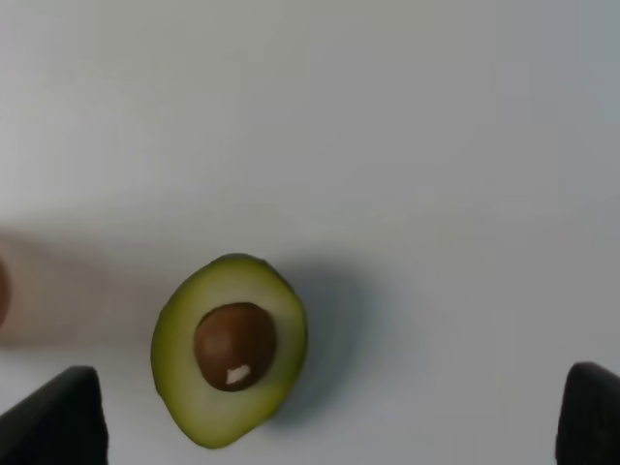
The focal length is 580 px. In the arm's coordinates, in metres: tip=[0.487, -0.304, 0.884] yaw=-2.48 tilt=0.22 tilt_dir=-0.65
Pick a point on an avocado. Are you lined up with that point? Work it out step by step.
Avocado: pixel (229, 344)
Going straight down, the gripper lands at: (336, 239)
Offset right in the picture ≈ -0.043 m
Offset up in the picture ≈ -0.035 m
Picture right, in the arm's axes = (cos(yaw), sin(yaw)) = (cos(-2.48), sin(-2.48)) = (-0.789, -0.614)
Picture up, in the arm's axes = (-sin(yaw), cos(yaw)) = (0.614, -0.789)
Move = offset right × picture right + offset up × picture up = -0.043 × (-0.789, -0.614) + (-0.035) × (0.614, -0.789) = (0.012, 0.054) m
Goal = tip + move = (0.487, -0.304) + (0.012, 0.054) = (0.499, -0.250) m
Length of the move = √(0.012² + 0.054²) = 0.055 m
Lined up (within 0.02 m)? 0.055 ≥ 0.02, so no
